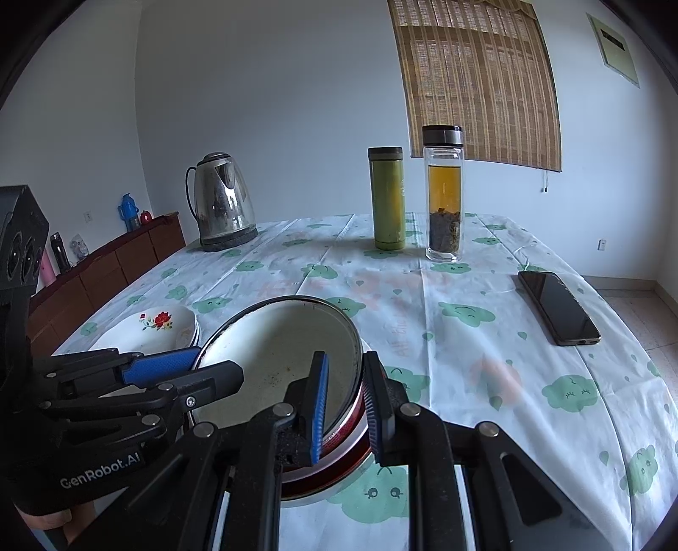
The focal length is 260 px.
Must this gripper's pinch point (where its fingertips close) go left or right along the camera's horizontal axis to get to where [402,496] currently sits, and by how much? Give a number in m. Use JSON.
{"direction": "right", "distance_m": 0.036}

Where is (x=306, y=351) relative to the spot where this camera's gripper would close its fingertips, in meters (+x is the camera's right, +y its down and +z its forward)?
(-0.023, 0.000, 0.028)

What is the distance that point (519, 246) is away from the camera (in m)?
0.42

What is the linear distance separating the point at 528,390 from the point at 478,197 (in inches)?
68.09

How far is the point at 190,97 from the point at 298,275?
7.489 feet

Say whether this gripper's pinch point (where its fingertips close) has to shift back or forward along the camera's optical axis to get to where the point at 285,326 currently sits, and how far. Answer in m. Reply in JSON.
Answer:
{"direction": "forward", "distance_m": 0.036}

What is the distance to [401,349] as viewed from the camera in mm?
240

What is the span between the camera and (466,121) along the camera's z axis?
1.30m

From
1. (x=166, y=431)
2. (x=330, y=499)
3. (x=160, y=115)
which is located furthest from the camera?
(x=160, y=115)

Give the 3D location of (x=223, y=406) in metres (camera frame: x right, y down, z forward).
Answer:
(-0.072, 0.070, 0.136)

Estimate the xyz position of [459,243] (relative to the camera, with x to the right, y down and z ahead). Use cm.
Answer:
(19.4, -7.9, 39.0)

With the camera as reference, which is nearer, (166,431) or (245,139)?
(166,431)

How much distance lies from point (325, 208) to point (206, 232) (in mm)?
1297

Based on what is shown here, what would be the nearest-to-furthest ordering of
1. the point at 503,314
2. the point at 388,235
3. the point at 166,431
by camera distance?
the point at 166,431 → the point at 503,314 → the point at 388,235

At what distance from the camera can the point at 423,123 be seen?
1.39m

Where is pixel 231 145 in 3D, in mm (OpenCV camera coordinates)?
(-850, -1133, 1651)

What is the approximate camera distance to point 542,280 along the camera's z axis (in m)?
0.30

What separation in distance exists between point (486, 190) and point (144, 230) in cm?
271.0

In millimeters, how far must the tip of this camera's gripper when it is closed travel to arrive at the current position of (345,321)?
22

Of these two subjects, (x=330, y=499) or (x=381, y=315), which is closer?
(x=330, y=499)

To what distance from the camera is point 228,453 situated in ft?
0.21

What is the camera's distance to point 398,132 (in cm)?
142.9

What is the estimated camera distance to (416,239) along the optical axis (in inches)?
19.36

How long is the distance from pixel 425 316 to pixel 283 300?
0.17 metres

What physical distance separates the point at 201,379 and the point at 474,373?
0.20 meters

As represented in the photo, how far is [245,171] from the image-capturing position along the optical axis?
5.740ft

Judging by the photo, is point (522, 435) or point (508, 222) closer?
point (522, 435)
